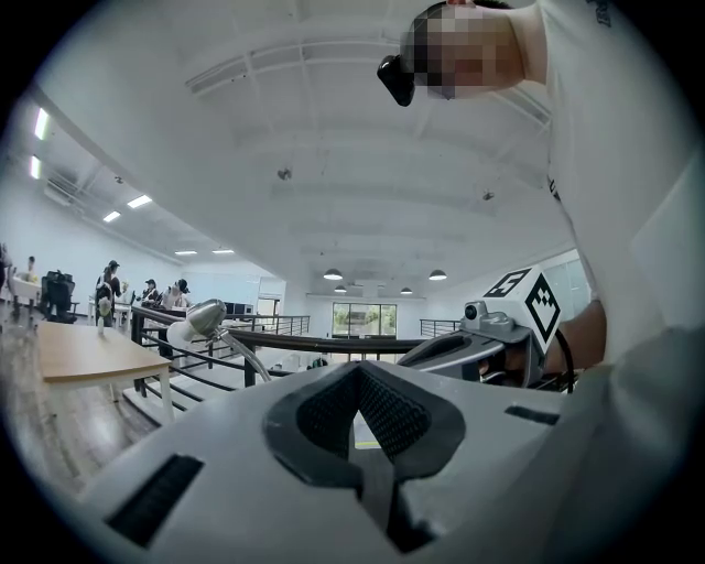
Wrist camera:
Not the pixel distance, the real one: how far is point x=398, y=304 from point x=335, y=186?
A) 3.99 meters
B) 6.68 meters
B
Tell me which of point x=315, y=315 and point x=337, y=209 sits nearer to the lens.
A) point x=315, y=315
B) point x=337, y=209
B
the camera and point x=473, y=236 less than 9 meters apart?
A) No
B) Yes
B
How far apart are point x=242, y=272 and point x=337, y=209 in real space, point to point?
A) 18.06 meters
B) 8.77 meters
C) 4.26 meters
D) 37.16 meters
C
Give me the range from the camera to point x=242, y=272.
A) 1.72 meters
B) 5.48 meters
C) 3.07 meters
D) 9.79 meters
B
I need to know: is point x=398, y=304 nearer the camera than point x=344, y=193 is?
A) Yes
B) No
B
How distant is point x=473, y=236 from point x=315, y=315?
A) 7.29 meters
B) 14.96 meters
A
